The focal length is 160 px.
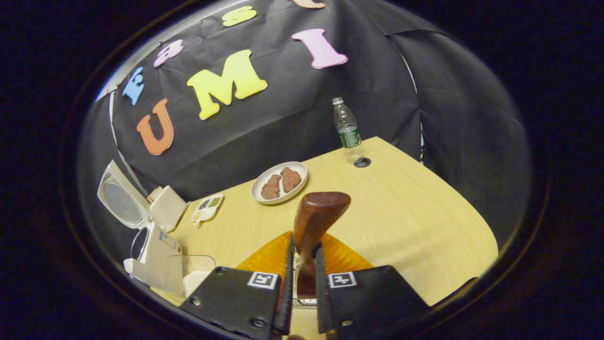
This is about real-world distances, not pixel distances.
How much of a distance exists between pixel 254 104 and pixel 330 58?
410mm

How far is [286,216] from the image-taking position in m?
0.35

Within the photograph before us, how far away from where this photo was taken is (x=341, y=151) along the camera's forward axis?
53.3 cm

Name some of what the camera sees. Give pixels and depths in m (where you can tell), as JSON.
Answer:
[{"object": "holder", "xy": [302, 299]}, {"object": "glossy brown wooden spoon", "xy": [318, 215], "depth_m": 0.084}]

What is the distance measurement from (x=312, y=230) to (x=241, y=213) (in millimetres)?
389

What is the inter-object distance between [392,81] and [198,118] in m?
0.96

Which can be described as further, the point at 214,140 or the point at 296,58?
the point at 214,140

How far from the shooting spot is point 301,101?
565mm

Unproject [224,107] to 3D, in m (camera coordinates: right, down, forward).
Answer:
(-0.340, -0.324, 0.544)

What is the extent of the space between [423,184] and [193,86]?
95.5cm

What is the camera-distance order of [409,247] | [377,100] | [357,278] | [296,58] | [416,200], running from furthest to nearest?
[377,100] → [296,58] → [416,200] → [409,247] → [357,278]

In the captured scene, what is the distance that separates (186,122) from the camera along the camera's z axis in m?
0.53

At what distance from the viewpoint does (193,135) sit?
56.7 cm

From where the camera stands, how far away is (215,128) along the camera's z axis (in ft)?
1.89

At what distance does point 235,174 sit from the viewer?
672 millimetres

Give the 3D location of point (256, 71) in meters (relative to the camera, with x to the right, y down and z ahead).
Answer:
(-0.196, -0.495, 0.490)

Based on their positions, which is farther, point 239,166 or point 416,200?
point 239,166

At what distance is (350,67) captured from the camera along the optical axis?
49.9 cm
